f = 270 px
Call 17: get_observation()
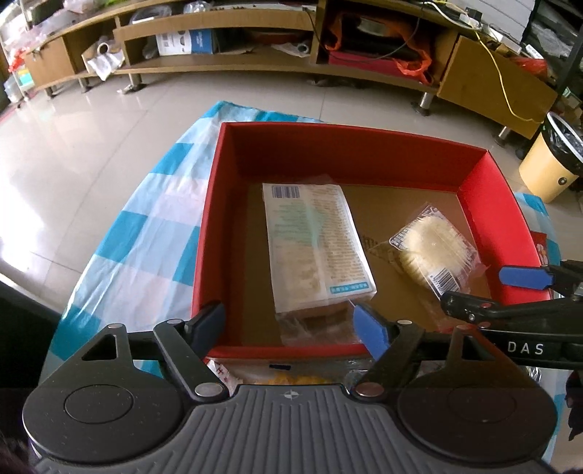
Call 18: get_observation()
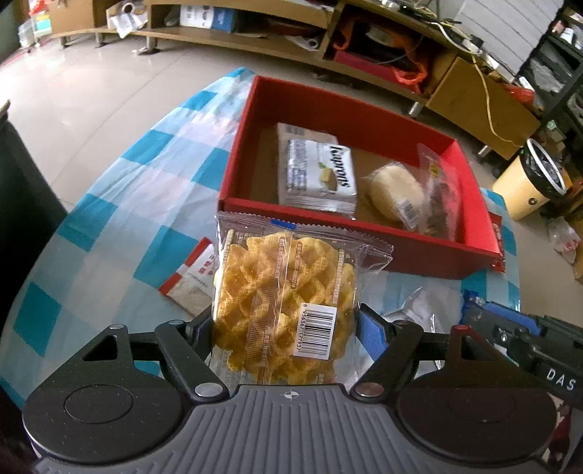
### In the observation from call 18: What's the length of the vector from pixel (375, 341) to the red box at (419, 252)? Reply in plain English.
The distance is about 15.0 cm.

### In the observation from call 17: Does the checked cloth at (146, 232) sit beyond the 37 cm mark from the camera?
No

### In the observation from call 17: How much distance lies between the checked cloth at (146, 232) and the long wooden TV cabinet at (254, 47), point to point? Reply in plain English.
~88.0 cm

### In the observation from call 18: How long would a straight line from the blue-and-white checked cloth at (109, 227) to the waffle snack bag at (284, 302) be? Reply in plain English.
It's about 20.4 cm.

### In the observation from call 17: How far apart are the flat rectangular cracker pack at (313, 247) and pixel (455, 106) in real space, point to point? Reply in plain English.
Around 116.4 cm.

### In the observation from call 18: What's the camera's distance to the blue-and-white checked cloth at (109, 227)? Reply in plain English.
Roughly 22.2 cm.

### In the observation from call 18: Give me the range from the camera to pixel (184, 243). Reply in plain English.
It's roughly 23.4 cm from the lens.

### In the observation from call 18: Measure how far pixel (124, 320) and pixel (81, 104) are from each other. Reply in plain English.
They're about 93.5 cm apart.

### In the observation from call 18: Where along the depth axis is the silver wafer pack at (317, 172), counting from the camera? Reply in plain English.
About 22.5 cm.

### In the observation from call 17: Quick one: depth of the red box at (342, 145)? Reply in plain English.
Estimated at 23.9 cm.

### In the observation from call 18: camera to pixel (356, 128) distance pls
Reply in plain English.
32.0 cm, roughly.

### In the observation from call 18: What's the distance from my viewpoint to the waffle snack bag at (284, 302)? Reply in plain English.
About 12.4 cm from the camera.

